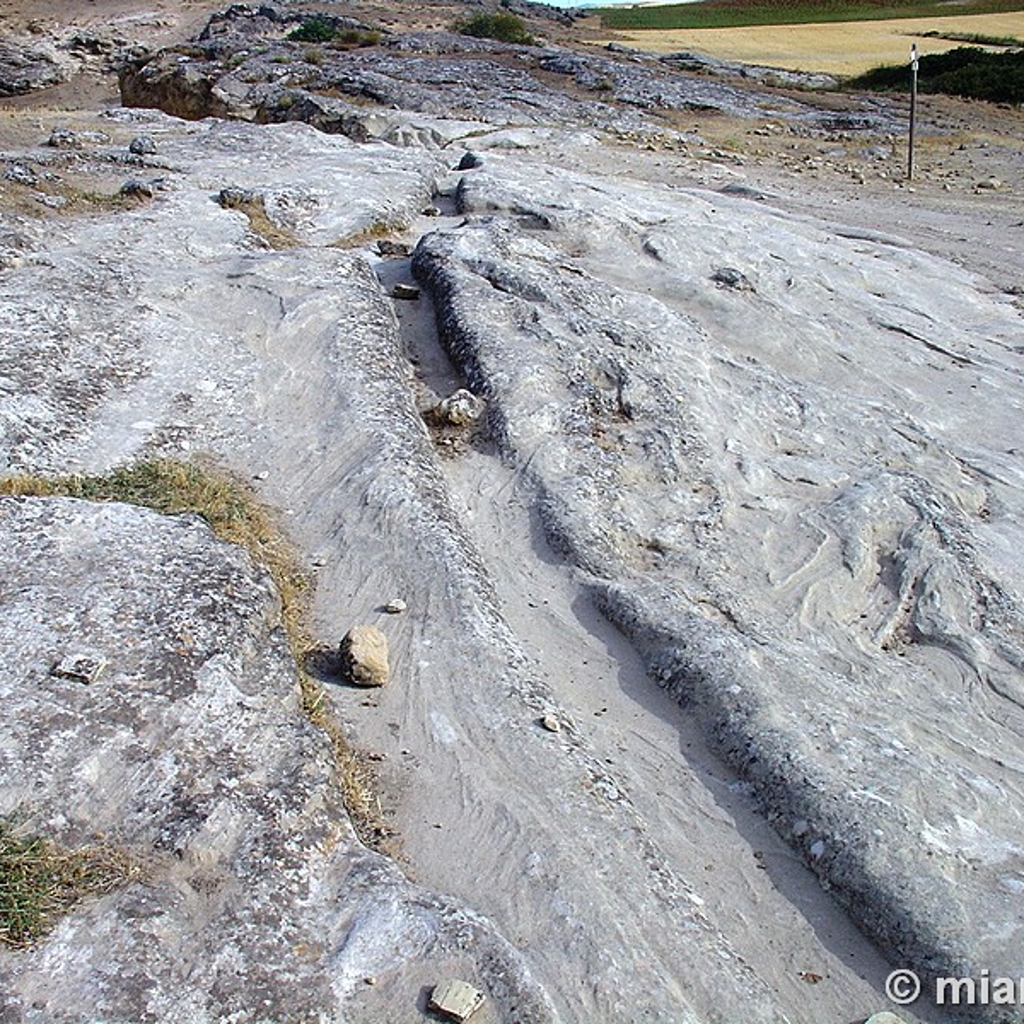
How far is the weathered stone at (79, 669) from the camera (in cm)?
550.0
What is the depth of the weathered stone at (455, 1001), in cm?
433.2
